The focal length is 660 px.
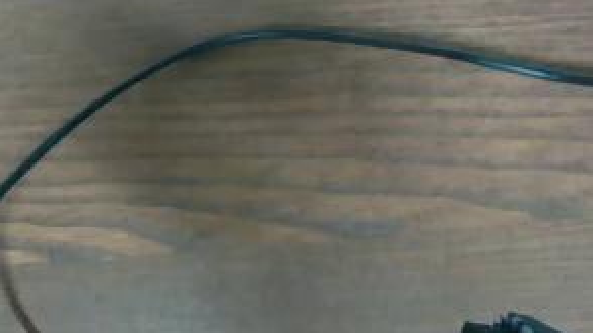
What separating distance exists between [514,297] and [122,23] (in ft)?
0.732

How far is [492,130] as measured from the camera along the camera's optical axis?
32.5cm

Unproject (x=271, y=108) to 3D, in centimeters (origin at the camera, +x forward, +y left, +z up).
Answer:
(32.3, 1.3, 2.8)

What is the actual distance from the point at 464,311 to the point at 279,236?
0.273 ft

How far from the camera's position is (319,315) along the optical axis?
0.985 ft

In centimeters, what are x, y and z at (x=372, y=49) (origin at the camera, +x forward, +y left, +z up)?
(33.3, -3.5, 5.7)

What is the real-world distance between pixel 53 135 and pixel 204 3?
103 millimetres

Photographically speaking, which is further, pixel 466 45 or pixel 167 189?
pixel 466 45

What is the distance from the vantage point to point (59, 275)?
0.298 m

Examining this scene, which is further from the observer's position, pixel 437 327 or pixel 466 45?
pixel 466 45

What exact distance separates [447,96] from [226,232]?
12.2cm

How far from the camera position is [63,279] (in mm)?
297

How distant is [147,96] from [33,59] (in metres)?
0.065

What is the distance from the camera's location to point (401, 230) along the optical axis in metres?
0.311

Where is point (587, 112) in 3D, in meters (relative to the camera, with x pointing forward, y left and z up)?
(0.329, -0.129, 0.025)

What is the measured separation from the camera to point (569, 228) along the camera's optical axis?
31.5 cm

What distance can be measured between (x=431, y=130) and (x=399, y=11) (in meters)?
0.063

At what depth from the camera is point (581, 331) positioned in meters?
0.305

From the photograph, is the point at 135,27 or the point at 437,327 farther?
the point at 135,27

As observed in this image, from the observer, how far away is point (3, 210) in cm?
30.4

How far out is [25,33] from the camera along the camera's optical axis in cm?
32.8
